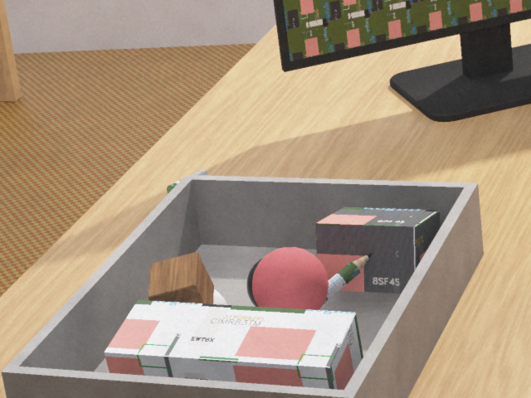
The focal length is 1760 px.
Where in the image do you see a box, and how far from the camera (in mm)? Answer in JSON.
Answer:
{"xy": [237, 344], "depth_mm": 1423}

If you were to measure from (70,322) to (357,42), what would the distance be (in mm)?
651

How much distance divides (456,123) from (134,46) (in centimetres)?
261.0

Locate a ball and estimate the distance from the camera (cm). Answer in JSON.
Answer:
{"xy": [290, 280], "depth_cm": 150.5}

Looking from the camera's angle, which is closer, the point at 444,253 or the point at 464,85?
the point at 444,253

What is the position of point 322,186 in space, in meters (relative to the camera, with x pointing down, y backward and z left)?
(-0.012, -1.708, -0.055)

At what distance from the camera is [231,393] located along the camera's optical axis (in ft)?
4.458

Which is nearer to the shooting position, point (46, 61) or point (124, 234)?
point (124, 234)

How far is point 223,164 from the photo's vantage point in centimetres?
198.1

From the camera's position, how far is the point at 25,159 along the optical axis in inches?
153.94

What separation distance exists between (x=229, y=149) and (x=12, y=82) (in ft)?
7.585

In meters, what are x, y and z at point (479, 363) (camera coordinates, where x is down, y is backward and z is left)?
(0.140, -1.498, -0.182)

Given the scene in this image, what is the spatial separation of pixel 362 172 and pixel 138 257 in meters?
0.361

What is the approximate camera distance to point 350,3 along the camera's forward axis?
2.014 m

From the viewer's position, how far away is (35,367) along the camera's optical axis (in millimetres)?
1428

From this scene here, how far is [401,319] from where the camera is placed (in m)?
1.437

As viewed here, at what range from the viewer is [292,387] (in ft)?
4.421

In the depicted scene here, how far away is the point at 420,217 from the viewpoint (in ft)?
5.285
